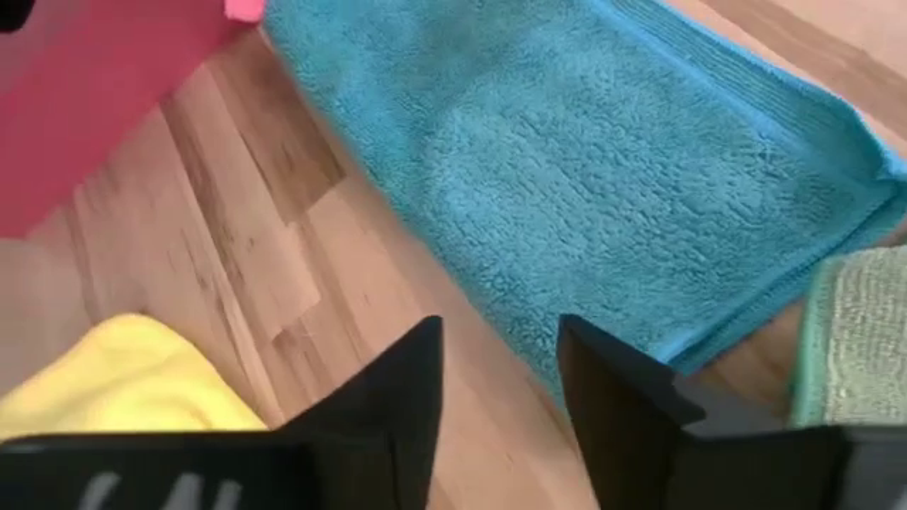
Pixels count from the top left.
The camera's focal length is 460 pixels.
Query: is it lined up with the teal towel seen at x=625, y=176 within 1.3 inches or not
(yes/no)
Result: no
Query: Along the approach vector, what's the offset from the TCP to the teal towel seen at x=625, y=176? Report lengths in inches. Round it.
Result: Approx. 4 inches.
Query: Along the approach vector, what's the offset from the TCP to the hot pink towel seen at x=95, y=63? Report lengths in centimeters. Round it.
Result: 20 centimeters forward.
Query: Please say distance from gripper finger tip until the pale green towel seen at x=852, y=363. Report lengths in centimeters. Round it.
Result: 9 centimeters.
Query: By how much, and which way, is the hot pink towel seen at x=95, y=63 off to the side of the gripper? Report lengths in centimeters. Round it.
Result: About 23 centimeters to the left.
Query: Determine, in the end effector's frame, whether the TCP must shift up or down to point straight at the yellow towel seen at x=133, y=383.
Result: Shift down.
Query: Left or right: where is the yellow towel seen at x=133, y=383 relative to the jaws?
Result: For the yellow towel seen at x=133, y=383, it's left.
